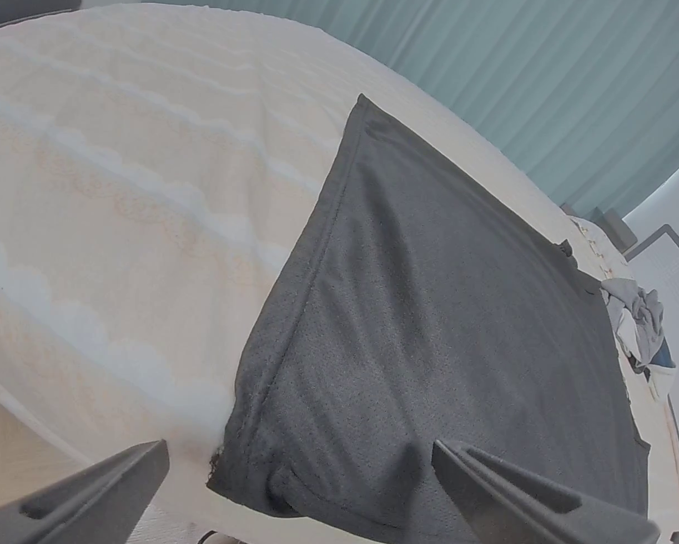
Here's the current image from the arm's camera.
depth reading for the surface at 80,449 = 8 cm
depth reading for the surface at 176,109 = 17 cm
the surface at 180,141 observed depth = 15 cm
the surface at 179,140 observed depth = 15 cm
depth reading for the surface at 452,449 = 9 cm
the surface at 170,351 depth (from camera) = 9 cm
